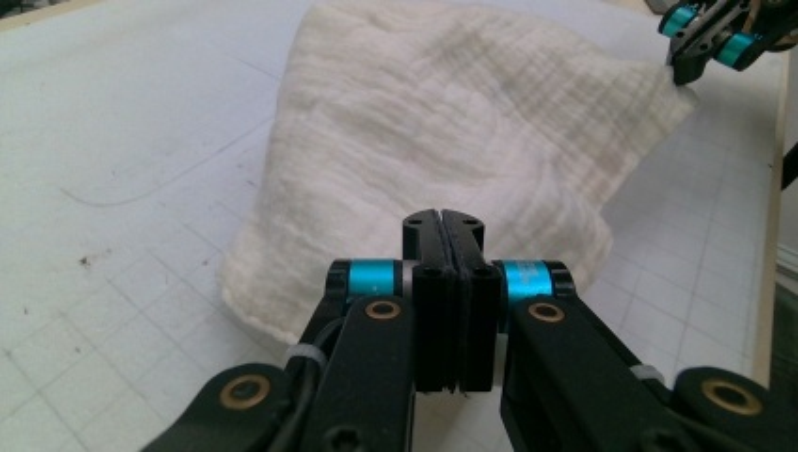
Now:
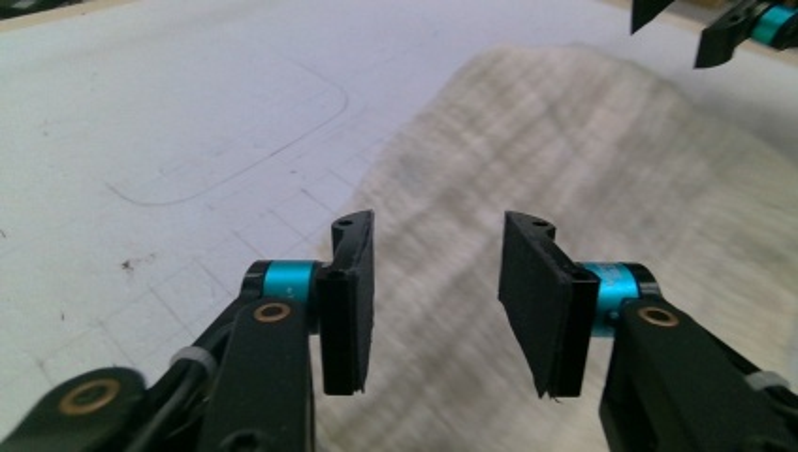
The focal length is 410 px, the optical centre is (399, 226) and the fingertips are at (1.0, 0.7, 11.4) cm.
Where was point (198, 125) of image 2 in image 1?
[148, 127]
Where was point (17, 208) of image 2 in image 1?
out of view
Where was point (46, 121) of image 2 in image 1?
[1, 132]
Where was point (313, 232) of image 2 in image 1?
[260, 220]
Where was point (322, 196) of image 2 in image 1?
[268, 187]
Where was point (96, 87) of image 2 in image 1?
[46, 97]
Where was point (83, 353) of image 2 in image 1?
[47, 341]
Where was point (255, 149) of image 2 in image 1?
[203, 147]
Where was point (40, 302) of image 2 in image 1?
[4, 299]
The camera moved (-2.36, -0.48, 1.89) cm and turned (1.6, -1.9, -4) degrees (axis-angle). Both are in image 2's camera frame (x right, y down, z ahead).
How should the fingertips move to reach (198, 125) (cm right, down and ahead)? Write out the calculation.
Match in image 1: (148, 127)
Lens distortion: small
With the camera's turn undone = (148, 127) rotated by (-1.6, 1.9, 4) degrees = (175, 124)
Shift in x = 175 - 198 = -23 px
Pixels from centre = 175 - 399 = -224 px
Depth = (focal length · move right - pixels from centre · move ahead) / shift = (410 · (-2.36) - (-224) · 1.89) / (-23) = (-967.6 - (-423.36)) / (-23) = -544.24 / (-23) = 23.7 cm
Right of the camera = (x - centre x) · depth / focal length = (198 - 399) · 23.7 / 410 = -11.6 cm
Down from the camera = (y - centre y) · depth / focal length = (125 - 226) · 23.7 / 410 = -5.8 cm
Offset = (right, down, depth) - fingertips = (-11.6, -5.8, 23.7) - (1.0, 0.7, 11.4) = (-12.6, -6.5, 12.3) cm
Between the fingers? no
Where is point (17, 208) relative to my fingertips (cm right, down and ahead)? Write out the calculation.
Match in image 1: out of view, so can't triangulate
Estimated depth ≈ 18.1 cm
Right of the camera = (x - centre x) · depth / focal length = (17 - 399) · 18.1 / 410 = -16.9 cm
Down from the camera = (y - centre y) · depth / focal length = (208 - 226) · 18.1 / 410 = -0.8 cm
Offset = (right, down, depth) - fingertips = (-16.9, -0.8, 18.1) - (1.0, 0.7, 11.4) = (-17.9, -1.5, 6.7) cm
Between the fingers? no
